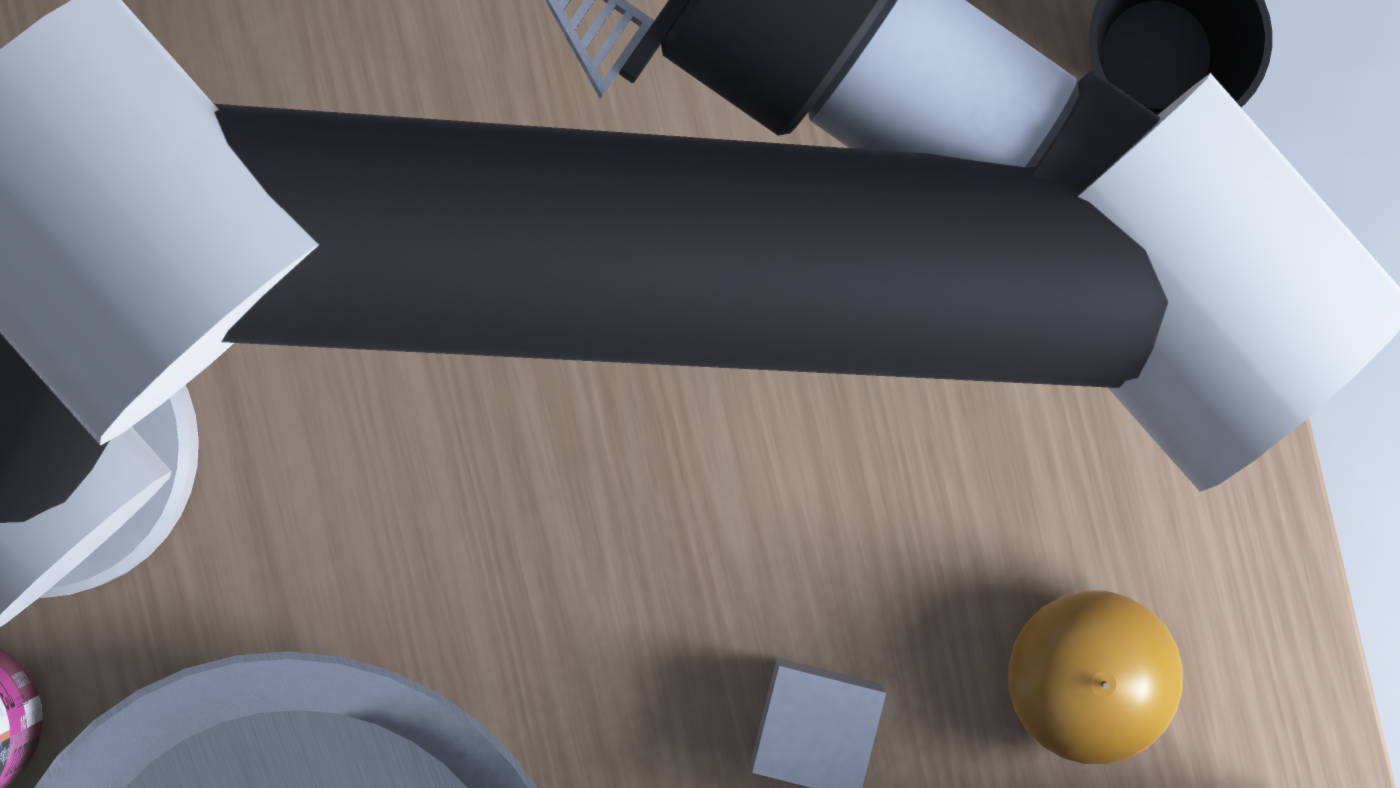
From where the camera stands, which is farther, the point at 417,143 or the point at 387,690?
the point at 387,690

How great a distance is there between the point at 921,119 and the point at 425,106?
1.318ft

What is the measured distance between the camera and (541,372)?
1.59 m

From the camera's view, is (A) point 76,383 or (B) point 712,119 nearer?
(A) point 76,383

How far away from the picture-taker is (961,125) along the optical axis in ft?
4.04

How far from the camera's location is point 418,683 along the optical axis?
1.55m

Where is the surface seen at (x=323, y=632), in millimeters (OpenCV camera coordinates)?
(-154, 98, 1591)

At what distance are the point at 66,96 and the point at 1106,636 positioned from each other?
1.862ft

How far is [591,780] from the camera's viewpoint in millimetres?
1591

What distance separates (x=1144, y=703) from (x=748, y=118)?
0.29 meters

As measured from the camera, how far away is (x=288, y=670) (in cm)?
155.5

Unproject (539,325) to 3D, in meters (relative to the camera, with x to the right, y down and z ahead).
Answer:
(-0.048, -0.021, 1.174)

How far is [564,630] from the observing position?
1.59 m

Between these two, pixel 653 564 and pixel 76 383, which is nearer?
pixel 76 383

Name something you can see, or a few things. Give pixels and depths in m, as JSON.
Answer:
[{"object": "cube", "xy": [817, 727], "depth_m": 1.547}]

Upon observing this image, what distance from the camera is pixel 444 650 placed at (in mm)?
1591

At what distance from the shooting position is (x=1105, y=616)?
153.6 cm

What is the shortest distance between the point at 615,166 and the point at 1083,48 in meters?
0.46
